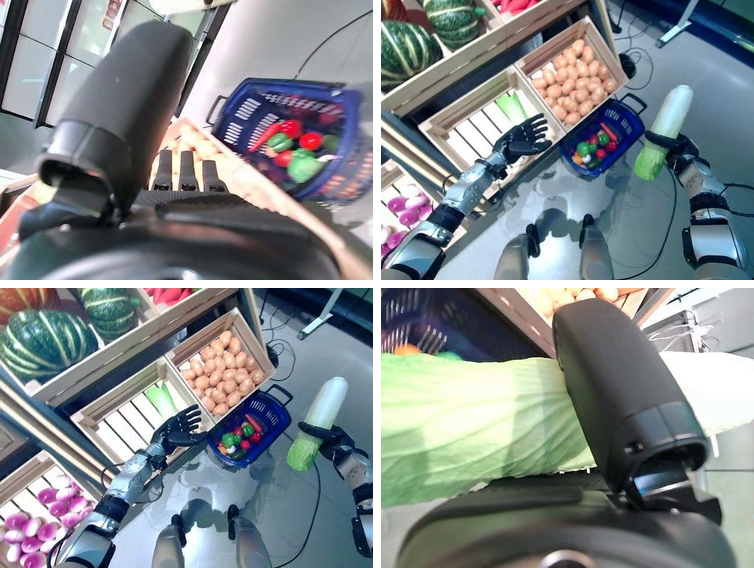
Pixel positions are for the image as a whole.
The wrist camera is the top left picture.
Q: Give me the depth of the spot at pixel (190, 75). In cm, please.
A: 200.7 cm
